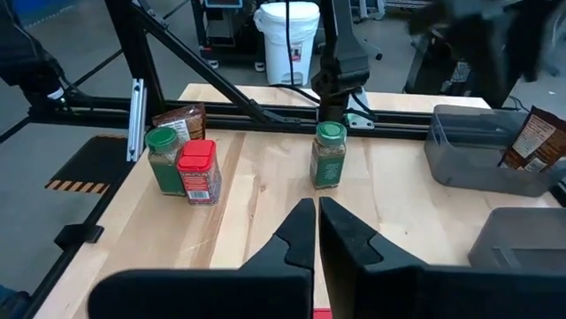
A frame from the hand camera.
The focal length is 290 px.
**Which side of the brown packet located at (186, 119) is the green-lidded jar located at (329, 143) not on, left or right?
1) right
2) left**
2)

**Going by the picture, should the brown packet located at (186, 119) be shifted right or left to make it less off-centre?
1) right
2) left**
1)

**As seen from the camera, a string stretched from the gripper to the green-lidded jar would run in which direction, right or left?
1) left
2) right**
2)

